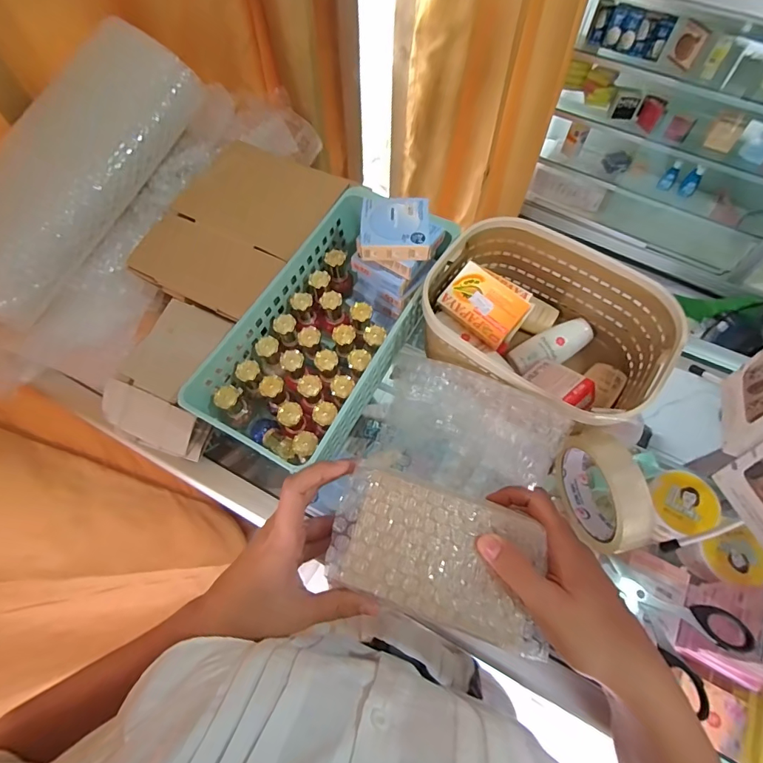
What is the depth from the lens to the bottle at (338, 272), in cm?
48.0
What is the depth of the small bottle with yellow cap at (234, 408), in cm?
41.5
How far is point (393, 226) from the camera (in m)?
0.404
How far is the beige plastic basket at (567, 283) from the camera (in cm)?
42.2
